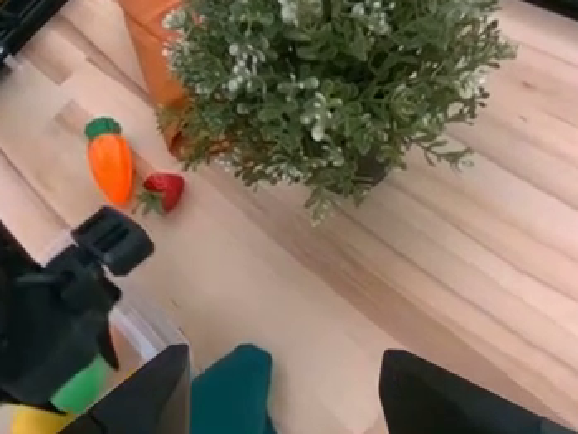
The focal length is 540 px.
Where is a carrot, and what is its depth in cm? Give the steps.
Pixel: (108, 161)
Edges: (91, 166), (133, 158)
Size in pixels = √((133 - 91)² + (166 - 158)²) = 43 px
Actual size ≈ 3.8 cm
Distance = focal length · actual size / size in pixels = 540 · 3.8 / 43 = 47.7 cm
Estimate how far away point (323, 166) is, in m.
0.292
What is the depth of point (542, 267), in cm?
35.0
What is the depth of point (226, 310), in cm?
41.9
